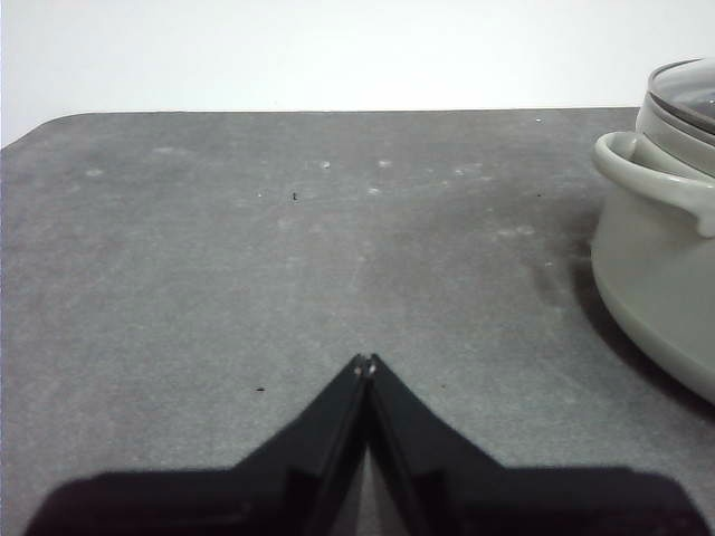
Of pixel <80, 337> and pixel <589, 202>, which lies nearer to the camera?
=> pixel <80, 337>
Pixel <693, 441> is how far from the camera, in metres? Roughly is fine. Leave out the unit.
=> 0.25
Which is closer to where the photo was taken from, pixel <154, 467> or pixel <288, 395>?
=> pixel <154, 467>
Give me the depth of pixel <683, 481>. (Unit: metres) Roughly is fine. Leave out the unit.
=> 0.24
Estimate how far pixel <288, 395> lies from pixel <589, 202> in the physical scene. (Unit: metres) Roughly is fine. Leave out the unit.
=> 0.35
